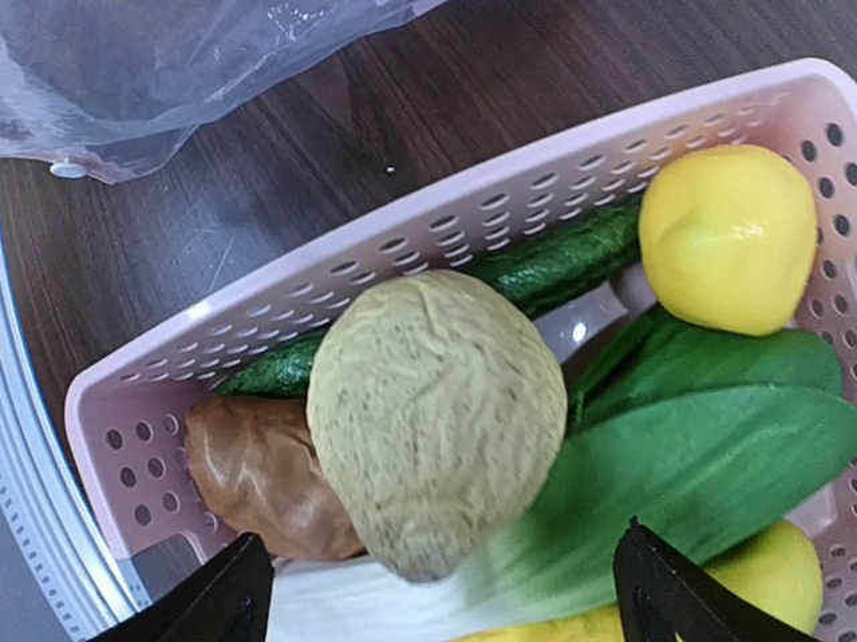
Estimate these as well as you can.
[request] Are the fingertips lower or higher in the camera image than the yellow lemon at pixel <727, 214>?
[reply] lower
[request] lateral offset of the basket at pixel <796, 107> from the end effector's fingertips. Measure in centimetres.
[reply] 12.0 centimetres right
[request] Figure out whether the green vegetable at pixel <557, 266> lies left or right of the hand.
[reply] right
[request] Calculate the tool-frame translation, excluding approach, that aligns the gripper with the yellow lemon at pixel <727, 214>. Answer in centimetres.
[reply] 8.1 centimetres right, 7.0 centimetres up
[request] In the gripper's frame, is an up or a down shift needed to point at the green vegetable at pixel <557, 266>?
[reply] up
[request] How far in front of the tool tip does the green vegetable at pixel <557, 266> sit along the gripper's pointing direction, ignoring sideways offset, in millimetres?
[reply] 81 millimetres
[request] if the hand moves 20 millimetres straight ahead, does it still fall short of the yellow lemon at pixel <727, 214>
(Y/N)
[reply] Y
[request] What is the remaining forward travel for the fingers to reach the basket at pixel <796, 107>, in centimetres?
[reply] 6.5 centimetres
